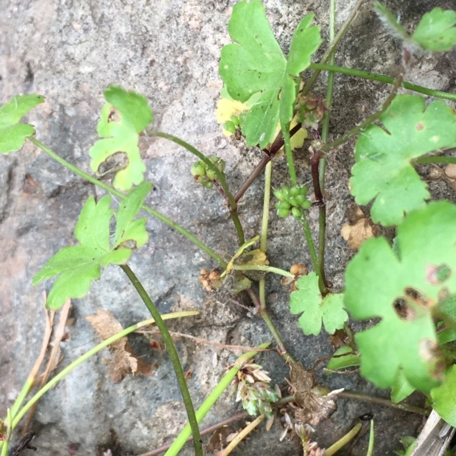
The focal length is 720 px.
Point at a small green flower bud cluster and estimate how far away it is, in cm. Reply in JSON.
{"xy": [254, 390], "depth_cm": 10.5}
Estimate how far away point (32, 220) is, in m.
0.116
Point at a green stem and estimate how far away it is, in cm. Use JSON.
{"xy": [122, 196], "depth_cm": 10.1}
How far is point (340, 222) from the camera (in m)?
0.110
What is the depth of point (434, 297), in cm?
8.2
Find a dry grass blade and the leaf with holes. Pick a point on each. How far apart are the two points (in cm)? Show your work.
Dry grass blade: pixel (52, 354), depth ≈ 11.2 cm
Leaf with holes: pixel (96, 246), depth ≈ 9.7 cm
Gap across the image ≈ 2.0 cm
Depth gap = 11.2 - 9.7 = 1.5 cm
Straight-line distance = √(gap across the image² + depth gap²) = √(2.0² + 1.5²) = 2.5 cm
